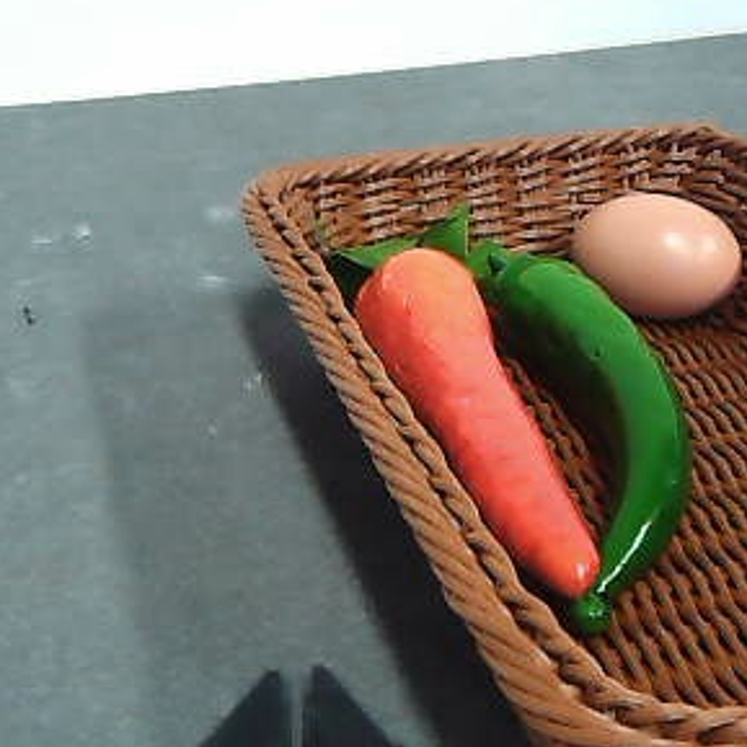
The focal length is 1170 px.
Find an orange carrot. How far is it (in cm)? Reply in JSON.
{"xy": [479, 409], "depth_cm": 32.1}
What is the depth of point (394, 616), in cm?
31.7
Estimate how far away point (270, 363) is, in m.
0.440
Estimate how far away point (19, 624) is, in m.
0.319
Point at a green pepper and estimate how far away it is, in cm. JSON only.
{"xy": [613, 389], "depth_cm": 34.1}
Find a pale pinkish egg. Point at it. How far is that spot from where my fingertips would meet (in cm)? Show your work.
Where the fingertips would meet: pixel (308, 702), depth ~ 12.3 cm
Pale pinkish egg: pixel (655, 254), depth ~ 41.2 cm
Forward = object depth - fingertip depth = 41.2 - 12.3 = 28.9 cm
Right of the fingertips ~ 12.4 cm
Down from the fingertips ~ -8.8 cm
Distance = sqrt(forward**2 + right**2 + down**2) = sqrt(28.9**2 + 12.4**2 + (-8.8)**2) = 32.7 cm
